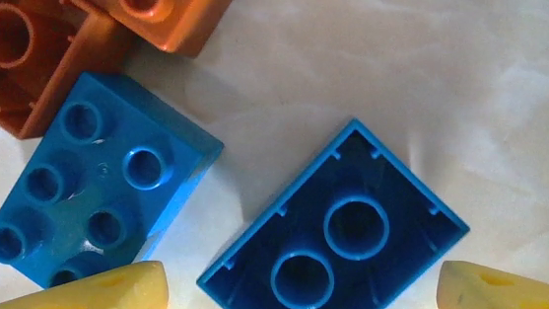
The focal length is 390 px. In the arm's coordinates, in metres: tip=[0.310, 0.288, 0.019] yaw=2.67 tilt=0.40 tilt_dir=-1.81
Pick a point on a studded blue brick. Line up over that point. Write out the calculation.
Studded blue brick: pixel (94, 180)
Going straight down, the gripper lands at: (303, 281)
Gap right in the image ≈ -0.044 m
Gap up in the image ≈ 0.026 m
Image right, in the arm's axes = (cos(yaw), sin(yaw)) = (cos(2.67), sin(2.67)) = (-0.891, 0.454)
Image up, in the arm's axes = (-sin(yaw), cos(yaw)) = (-0.454, -0.891)
Move = gap right * image right + gap up * image up = -0.044 * (-0.891, 0.454) + 0.026 * (-0.454, -0.891) = (0.027, -0.043) m
Goal = tip + move = (0.310, 0.288) + (0.027, -0.043) = (0.337, 0.245) m
Distance to move = sqrt(0.027^2 + (-0.043)^2) = 0.051 m
Already lined up (within 0.02 m)? 0.051 >= 0.02, so no
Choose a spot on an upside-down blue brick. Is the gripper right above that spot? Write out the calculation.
Upside-down blue brick: pixel (335, 239)
Going straight down, the gripper lands at: (303, 281)
Gap right in the image ≈ 0.008 m
Gap up in the image ≈ 0.014 m
Image right, in the arm's axes = (cos(yaw), sin(yaw)) = (cos(2.67), sin(2.67)) = (-0.891, 0.454)
Image up, in the arm's axes = (-sin(yaw), cos(yaw)) = (-0.454, -0.891)
Move = gap right * image right + gap up * image up = 0.008 * (-0.891, 0.454) + 0.014 * (-0.454, -0.891) = (-0.013, -0.009) m
Goal = tip + move = (0.310, 0.288) + (-0.013, -0.009) = (0.297, 0.279) m
Distance to move = sqrt((-0.013)^2 + (-0.009)^2) = 0.016 m
Lined up (within 0.02 m)? 0.016 < 0.02, so yes
